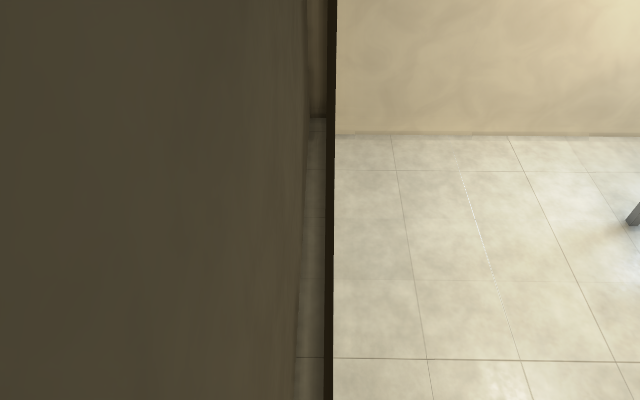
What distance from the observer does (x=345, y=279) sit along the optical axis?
8.402 ft

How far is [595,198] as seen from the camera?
3.038 metres

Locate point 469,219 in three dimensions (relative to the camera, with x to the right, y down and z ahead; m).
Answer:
(1.046, 0.136, 2.899)

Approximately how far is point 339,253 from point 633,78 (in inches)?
103.57

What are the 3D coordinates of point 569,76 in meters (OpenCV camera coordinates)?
(1.896, -0.938, 3.148)

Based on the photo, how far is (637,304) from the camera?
2.438 m

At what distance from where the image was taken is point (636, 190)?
309.5 cm

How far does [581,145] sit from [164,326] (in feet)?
12.805

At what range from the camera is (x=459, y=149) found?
11.258 feet

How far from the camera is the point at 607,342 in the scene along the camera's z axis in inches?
89.64

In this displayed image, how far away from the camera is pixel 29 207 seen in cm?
21.0

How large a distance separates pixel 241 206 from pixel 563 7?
300.7 centimetres

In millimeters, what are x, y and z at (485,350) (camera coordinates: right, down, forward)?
(898, 816, 2247)

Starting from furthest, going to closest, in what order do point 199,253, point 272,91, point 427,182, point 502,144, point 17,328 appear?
point 502,144 → point 427,182 → point 272,91 → point 199,253 → point 17,328

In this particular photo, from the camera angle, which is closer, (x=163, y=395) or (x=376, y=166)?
(x=163, y=395)

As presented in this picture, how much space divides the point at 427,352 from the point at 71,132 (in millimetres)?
2294

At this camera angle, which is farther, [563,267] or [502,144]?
[502,144]

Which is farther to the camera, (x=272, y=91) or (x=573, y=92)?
(x=573, y=92)

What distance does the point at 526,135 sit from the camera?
139.85 inches

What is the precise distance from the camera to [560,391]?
209.9 cm

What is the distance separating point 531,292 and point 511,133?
1578 millimetres

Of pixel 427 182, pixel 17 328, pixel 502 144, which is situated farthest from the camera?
pixel 502 144

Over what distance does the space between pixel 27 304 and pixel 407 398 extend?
2.173 meters
